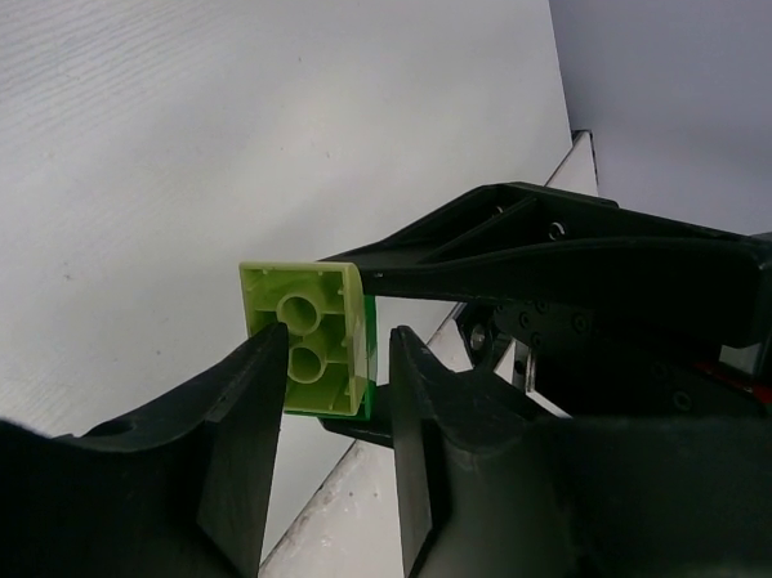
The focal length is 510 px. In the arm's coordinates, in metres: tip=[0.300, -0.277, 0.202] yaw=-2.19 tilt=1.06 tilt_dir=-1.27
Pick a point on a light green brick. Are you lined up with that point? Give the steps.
Light green brick: at (315, 298)
Going straight down, the gripper lands at: (335, 334)
Gap right in the image ≈ -0.010 m
Gap up in the image ≈ 0.012 m
Image right, in the arm's axes = (cos(yaw), sin(yaw)) = (cos(-2.19), sin(-2.19)) = (-0.580, -0.814)
Image up, in the arm's axes = (-sin(yaw), cos(yaw)) = (0.814, -0.580)
Move = gap right · image right + gap up · image up = -0.010 · (-0.580, -0.814) + 0.012 · (0.814, -0.580) = (0.016, 0.001) m
New position = tip + move = (0.300, -0.277) + (0.016, 0.001) = (0.316, -0.276) m
Distance to move = √(0.016² + 0.001²) = 0.016 m
Lined up (within 0.02 m)? 0.016 < 0.02, so yes
